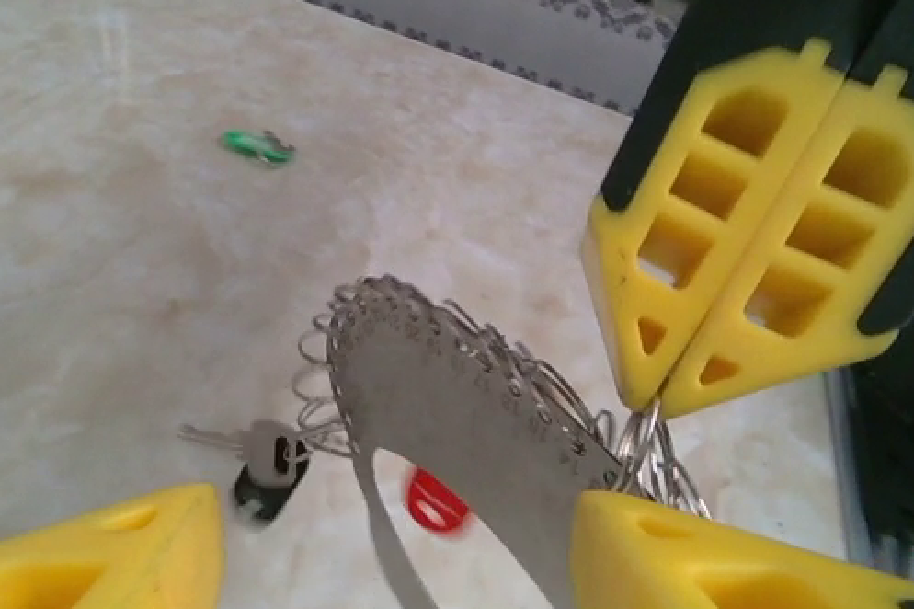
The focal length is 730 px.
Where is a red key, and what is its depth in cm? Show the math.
Location: (436, 503)
Edges: (408, 486), (461, 529)
Size in the image = sqrt((461 - 408)**2 + (529 - 486)**2) = 68 px
Real size ~ 3.0 cm
Distance = focal length * real size / size in the image = 730 * 3.0 / 68 = 32.2 cm
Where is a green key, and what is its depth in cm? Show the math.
Location: (260, 144)
Edges: (222, 135), (291, 154)
Size in the image = sqrt((291 - 222)**2 + (154 - 135)**2) = 72 px
Real size ~ 4.9 cm
Distance = focal length * real size / size in the image = 730 * 4.9 / 72 = 49.7 cm
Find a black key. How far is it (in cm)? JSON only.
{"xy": [262, 464], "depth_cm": 32.2}
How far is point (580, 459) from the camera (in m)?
0.134
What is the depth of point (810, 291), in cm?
11.4
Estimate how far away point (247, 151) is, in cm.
49.0
